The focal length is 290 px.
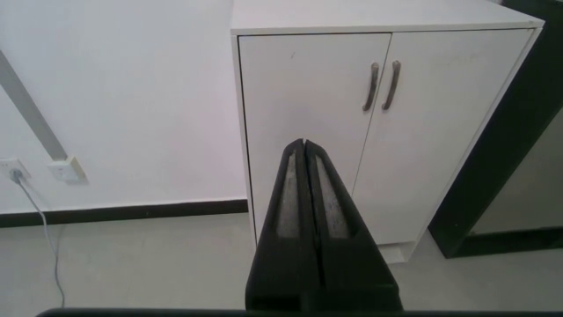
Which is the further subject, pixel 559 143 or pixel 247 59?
pixel 559 143

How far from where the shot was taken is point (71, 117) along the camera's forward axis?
753 millimetres

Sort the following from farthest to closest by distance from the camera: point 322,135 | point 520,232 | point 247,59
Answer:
point 520,232 → point 322,135 → point 247,59

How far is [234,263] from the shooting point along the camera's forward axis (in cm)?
92.2

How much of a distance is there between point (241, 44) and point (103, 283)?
0.866 meters

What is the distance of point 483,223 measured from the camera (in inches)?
31.54

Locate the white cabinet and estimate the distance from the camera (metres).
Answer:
[440, 132], 0.564 metres

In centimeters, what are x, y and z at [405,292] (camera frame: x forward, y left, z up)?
(85.6, -37.7, -39.2)

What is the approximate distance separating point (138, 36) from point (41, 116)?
1.176 ft

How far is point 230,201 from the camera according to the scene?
1.017m

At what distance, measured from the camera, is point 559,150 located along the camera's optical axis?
640 mm

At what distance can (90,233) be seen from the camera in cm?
99.5

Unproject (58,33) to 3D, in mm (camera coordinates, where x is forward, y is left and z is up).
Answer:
(617, 475, 277)

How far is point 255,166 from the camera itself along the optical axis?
558 mm

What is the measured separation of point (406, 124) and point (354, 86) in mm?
147

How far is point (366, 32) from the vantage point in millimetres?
413

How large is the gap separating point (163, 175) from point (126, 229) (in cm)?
26.9

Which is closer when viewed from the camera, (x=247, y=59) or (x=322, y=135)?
(x=247, y=59)
